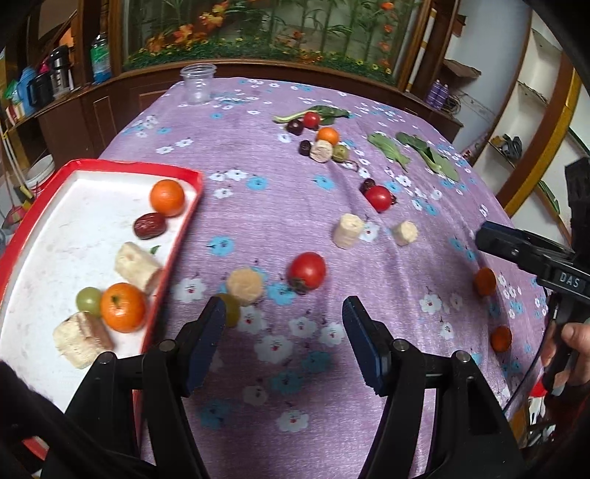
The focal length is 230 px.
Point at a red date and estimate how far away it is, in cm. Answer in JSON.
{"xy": [150, 225], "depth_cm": 17.3}
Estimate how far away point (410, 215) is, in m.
0.268
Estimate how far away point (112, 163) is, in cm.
19.5
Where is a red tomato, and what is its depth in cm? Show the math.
Position in the image: (306, 273)
Edges: (287, 280), (324, 263)
Size in pixels = sqrt((324 - 287)^2 + (280 - 263)^2) = 41 px
True size: about 3.2 cm
Depth = focal length * true size / size in pixels = 230 * 3.2 / 41 = 18.0 cm
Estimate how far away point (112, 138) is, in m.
1.014
